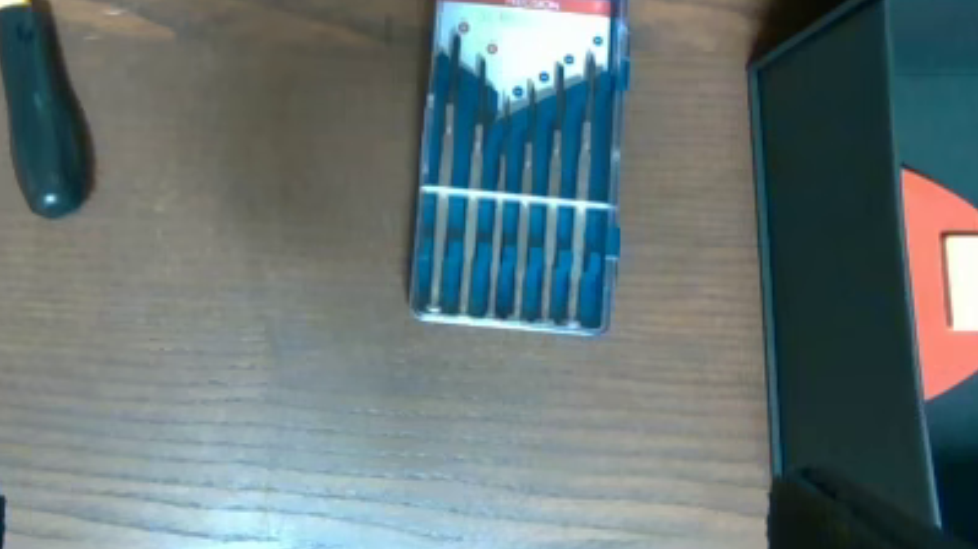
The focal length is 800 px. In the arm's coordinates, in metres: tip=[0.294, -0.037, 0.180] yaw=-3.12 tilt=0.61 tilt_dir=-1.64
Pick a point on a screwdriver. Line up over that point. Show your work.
Screwdriver: pixel (45, 109)
Going straight down, the gripper lands at: (356, 393)
Error right in the picture ≈ -0.109 m
Error up in the picture ≈ 0.097 m
Picture right, in the arm's axes = (cos(yaw), sin(yaw)) = (cos(-3.12), sin(-3.12)) = (-1.000, -0.022)
Picture up, in the arm's axes = (-sin(yaw), cos(yaw)) = (0.022, -1.000)
Move = error right × picture right + error up × picture up = -0.109 × (-1.000, -0.022) + 0.097 × (0.022, -1.000) = (0.111, -0.095) m
Goal = tip + move = (0.294, -0.037) + (0.111, -0.095) = (0.405, -0.132) m
Distance to move = √(0.111² + (-0.095)²) = 0.146 m
Lined up before moving (within 0.02 m)? 0.146 ≥ 0.02, so no
